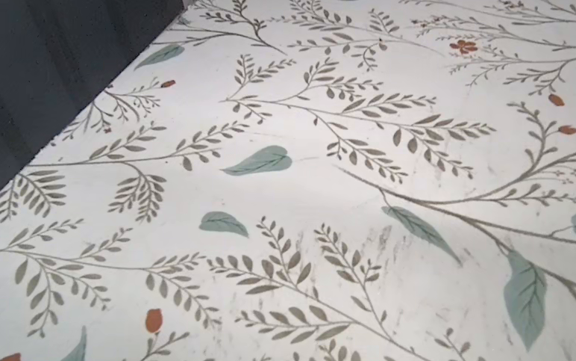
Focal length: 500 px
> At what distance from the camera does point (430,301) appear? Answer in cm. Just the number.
17.6
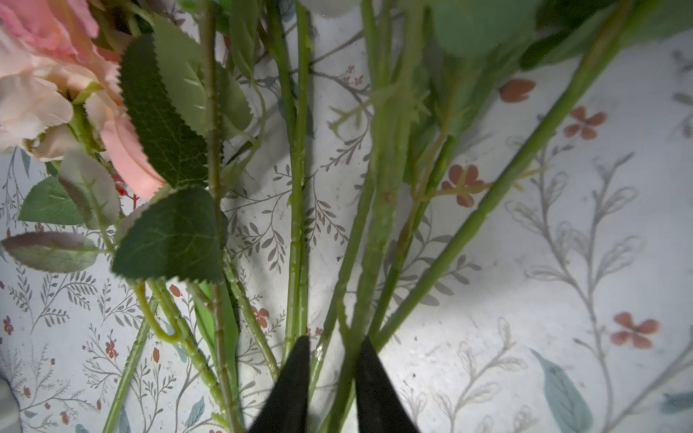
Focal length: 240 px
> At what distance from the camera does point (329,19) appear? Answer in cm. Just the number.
11.7
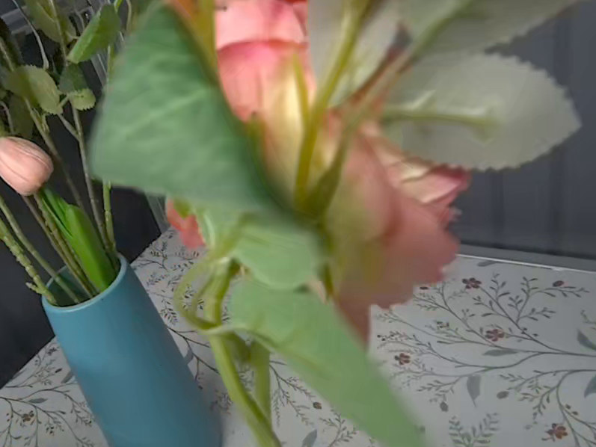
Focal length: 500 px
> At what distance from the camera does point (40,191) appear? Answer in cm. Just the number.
35.2
